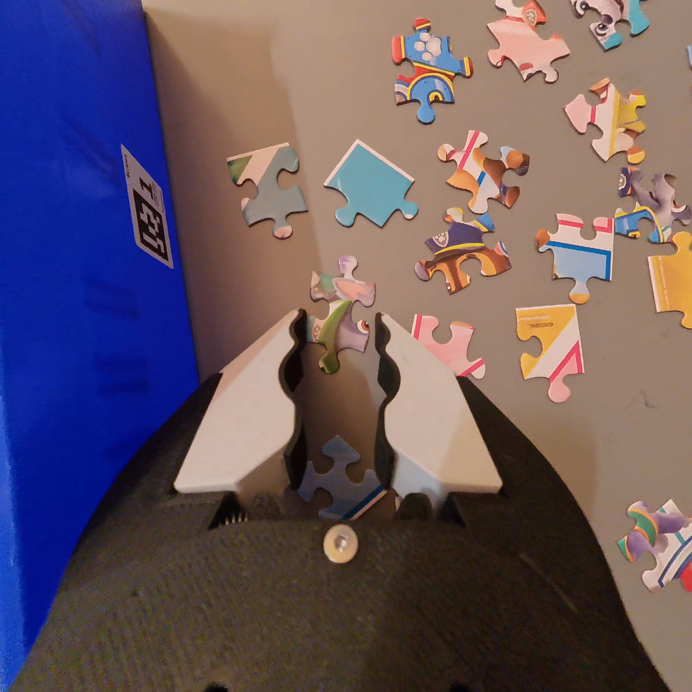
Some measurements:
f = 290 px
In this image, the depth of point 294,435 is roughly 7.4cm.
The range from the camera to point 604,354 is 15.9cm.
Relative to the camera, point 297,168 sits at a depth of 15.8cm.
From the lens, point 296,274 is about 15.5cm away.
The segment joining point 604,354 and point 318,121 has a length of 20.2cm.
The range from the camera to point 617,535 is 15.4cm.
Point 629,98 appears at a camera distance of 16.7cm.
